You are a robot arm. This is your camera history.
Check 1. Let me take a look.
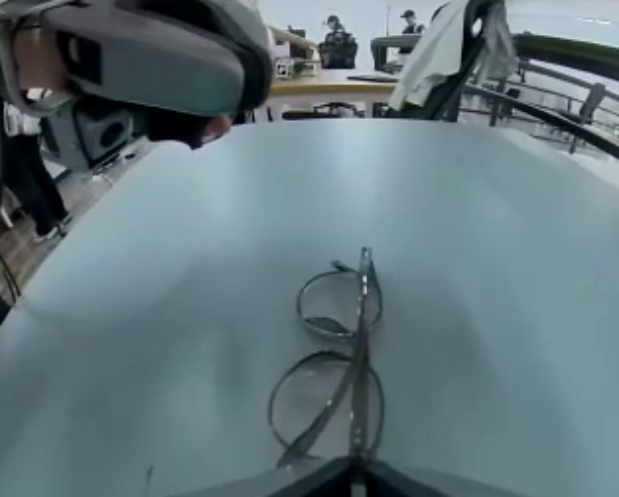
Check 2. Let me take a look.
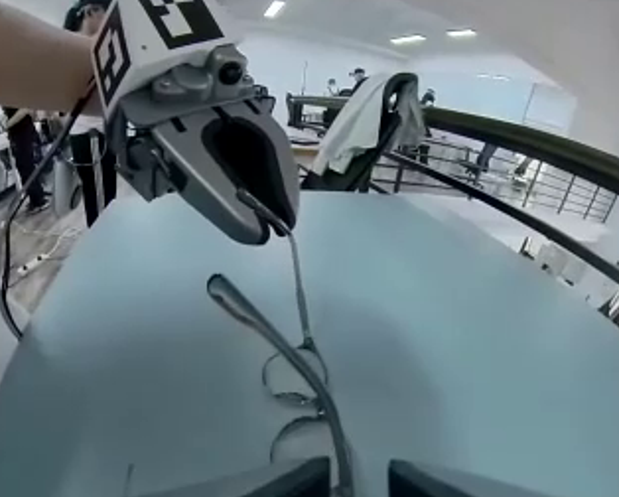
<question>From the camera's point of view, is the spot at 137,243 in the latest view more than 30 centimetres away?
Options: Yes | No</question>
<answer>Yes</answer>
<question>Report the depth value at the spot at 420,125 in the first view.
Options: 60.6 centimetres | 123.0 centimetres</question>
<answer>60.6 centimetres</answer>
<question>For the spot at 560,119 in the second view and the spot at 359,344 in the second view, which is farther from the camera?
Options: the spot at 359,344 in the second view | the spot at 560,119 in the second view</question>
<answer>the spot at 560,119 in the second view</answer>
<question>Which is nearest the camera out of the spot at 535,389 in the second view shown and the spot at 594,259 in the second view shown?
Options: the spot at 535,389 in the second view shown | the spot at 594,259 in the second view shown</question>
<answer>the spot at 535,389 in the second view shown</answer>
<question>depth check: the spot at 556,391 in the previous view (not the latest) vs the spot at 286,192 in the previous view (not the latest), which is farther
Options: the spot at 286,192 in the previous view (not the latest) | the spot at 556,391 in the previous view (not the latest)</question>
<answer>the spot at 286,192 in the previous view (not the latest)</answer>
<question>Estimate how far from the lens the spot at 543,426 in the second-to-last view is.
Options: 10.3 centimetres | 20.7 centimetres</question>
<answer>10.3 centimetres</answer>
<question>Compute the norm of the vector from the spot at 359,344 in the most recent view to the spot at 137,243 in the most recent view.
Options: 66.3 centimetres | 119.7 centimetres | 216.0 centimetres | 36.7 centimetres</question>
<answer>36.7 centimetres</answer>
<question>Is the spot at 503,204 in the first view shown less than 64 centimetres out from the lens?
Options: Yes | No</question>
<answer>Yes</answer>
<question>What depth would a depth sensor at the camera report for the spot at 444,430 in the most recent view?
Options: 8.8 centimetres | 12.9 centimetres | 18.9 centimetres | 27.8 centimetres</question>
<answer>18.9 centimetres</answer>
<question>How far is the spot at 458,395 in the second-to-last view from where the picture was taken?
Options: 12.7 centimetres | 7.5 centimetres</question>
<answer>12.7 centimetres</answer>
